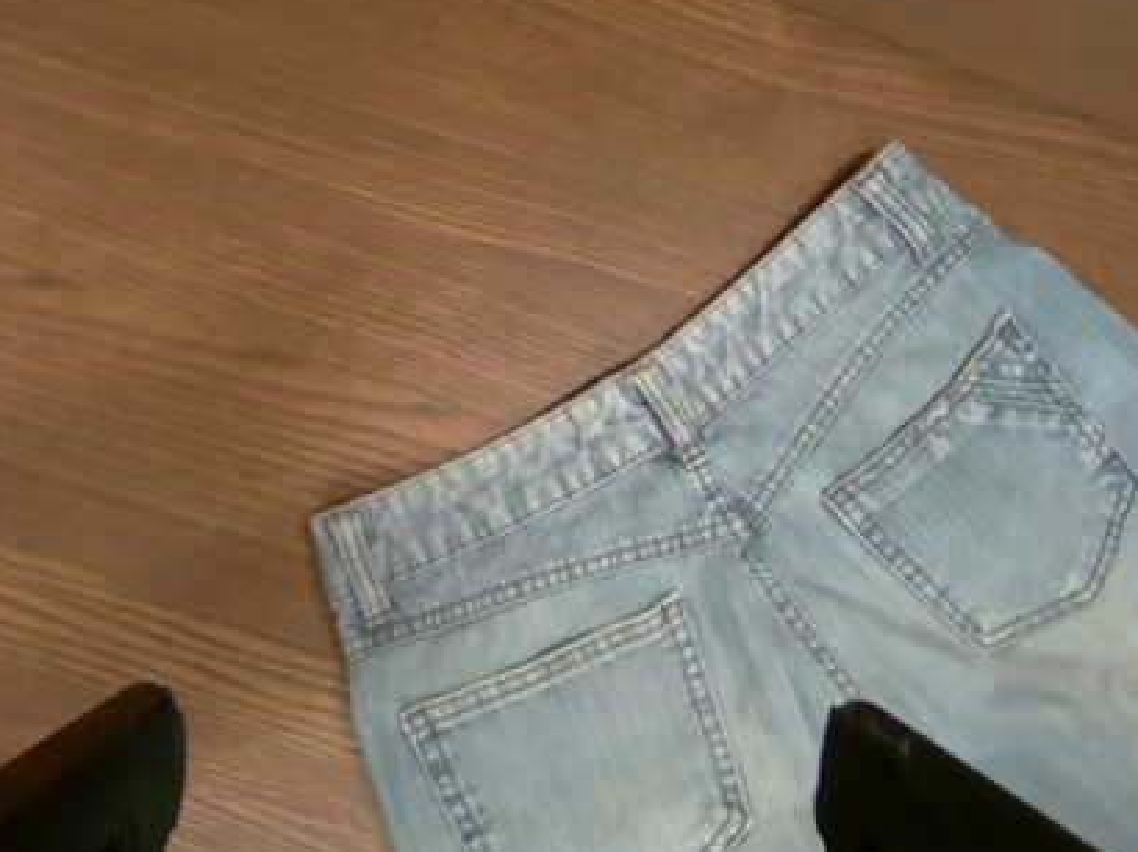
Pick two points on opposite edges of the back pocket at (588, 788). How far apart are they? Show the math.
Actual span ≈ 12.6 cm
Edges: (463, 842), (723, 731)
Span in pixels = √((723 − 463)² + (842 − 731)²) = 283 px
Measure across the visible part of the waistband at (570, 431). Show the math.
Actual span ≈ 36.2 cm
Edges: (328, 588), (948, 187)
Span in pixels = √((948 − 328)² + (588 − 187)²) = 738 px
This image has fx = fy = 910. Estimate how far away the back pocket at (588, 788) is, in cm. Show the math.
Distance = focal length × actual span / span in pixels = 910 × 12.6 / 283 = 40.5 cm
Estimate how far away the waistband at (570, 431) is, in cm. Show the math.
Distance = focal length × actual span / span in pixels = 910 × 36.2 / 738 = 44.6 cm
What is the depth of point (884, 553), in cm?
42.7
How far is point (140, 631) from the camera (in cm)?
39.1
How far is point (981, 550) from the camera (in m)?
0.43
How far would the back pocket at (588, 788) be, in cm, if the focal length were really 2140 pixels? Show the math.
Distance = focal length × actual span / span in pixels = 2140 × 12.6 / 283 = 95.3 cm
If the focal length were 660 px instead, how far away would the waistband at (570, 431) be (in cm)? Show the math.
Distance = focal length × actual span / span in pixels = 660 × 36.2 / 738 = 32.4 cm
